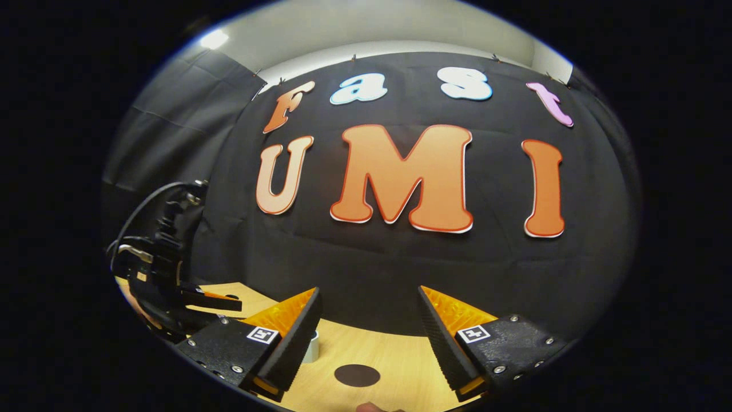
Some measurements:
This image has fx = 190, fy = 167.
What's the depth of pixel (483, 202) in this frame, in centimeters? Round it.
36 cm
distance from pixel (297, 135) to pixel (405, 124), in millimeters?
400 mm
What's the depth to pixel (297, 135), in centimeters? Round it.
59 cm
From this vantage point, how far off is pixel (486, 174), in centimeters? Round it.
36 cm
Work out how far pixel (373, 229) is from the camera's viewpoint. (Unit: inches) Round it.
18 in
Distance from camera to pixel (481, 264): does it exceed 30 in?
no
